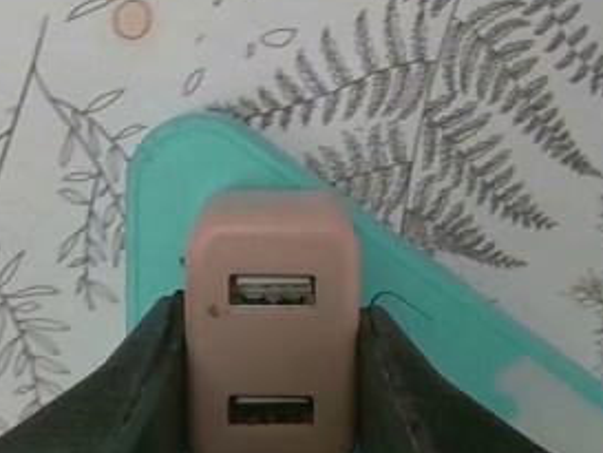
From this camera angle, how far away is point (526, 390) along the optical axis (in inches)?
6.90

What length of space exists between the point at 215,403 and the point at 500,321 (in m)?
0.072

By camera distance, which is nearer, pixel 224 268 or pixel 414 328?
pixel 224 268

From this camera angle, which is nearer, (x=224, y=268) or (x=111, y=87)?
(x=224, y=268)

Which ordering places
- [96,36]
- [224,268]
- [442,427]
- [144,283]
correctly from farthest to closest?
[96,36], [144,283], [224,268], [442,427]

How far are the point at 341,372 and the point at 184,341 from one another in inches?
0.91

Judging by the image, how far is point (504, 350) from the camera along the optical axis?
6.84 inches

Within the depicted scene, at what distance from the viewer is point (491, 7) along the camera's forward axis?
0.696 ft

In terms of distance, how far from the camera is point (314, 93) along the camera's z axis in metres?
0.204

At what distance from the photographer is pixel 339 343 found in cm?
12.6

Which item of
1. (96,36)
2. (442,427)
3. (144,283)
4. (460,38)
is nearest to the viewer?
(442,427)

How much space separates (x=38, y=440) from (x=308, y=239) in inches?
2.01

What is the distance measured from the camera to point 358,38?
0.205 meters

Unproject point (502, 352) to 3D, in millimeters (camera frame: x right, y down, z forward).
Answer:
(40, 25, 174)

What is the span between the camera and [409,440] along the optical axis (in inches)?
3.46

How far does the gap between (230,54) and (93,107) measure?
1.31 inches

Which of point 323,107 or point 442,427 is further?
point 323,107

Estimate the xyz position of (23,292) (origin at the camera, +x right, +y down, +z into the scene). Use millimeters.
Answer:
(-62, 15, 194)

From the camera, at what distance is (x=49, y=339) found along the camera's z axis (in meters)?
0.197

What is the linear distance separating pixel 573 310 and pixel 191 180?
116mm

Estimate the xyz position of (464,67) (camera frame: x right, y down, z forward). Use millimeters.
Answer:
(40, -39, 213)

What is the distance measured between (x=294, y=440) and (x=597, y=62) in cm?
14.1

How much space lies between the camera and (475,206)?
218 millimetres
